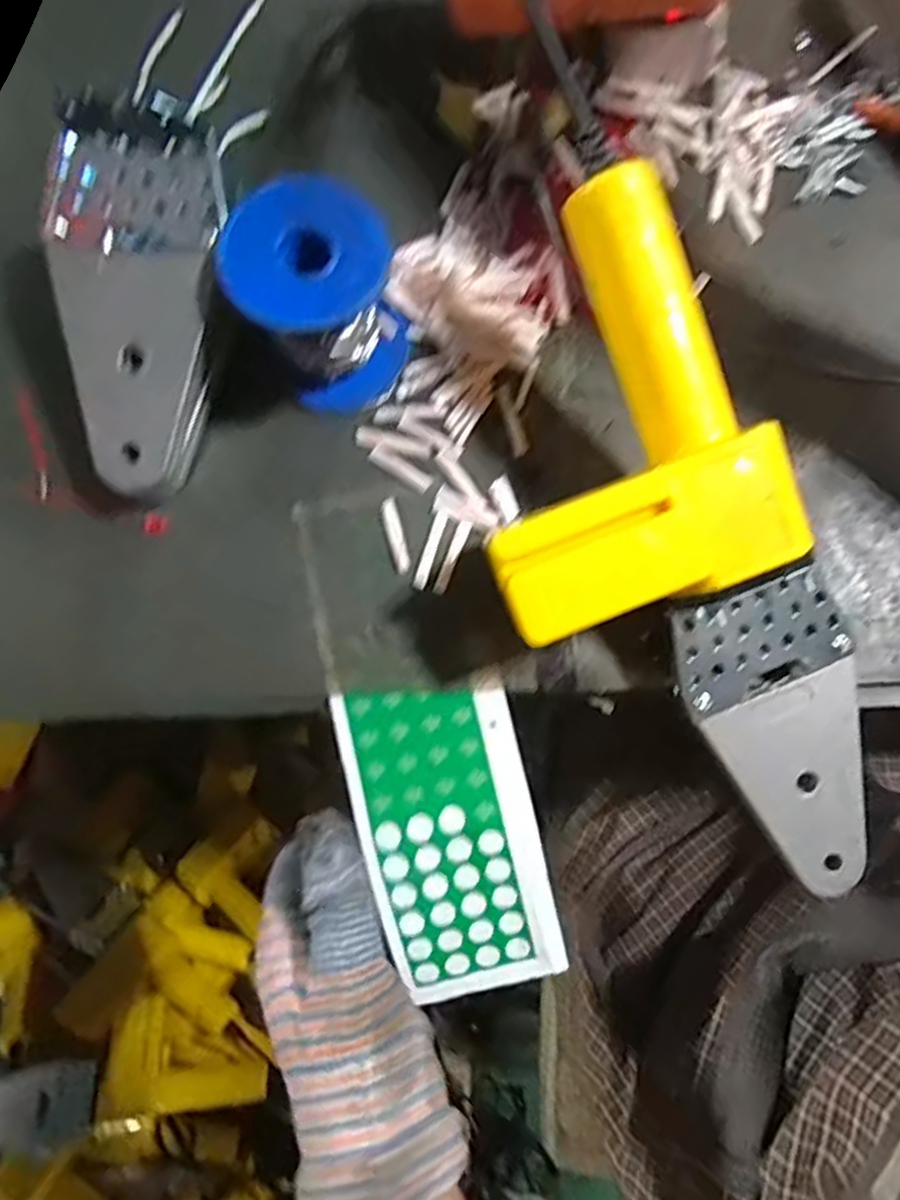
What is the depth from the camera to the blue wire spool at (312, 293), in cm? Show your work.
Edge pixels: (254, 189), (394, 385)
Real size across the view ~ 9.8 cm
Apparent size = sqrt((394 - 254)**2 + (385 - 189)**2) = 241 px
Focal length ~ 710 px
Depth = focal length * real size / apparent size = 710 * 9.8 / 241 = 28.9 cm
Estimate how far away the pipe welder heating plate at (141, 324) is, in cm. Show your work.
Edge pixels: (162, 96), (138, 505)
Real size across the view ~ 16.1 cm
Apparent size = sqrt((162 - 138)**2 + (505 - 96)**2) = 410 px
Depth = focal length * real size / apparent size = 710 * 16.1 / 410 = 27.9 cm
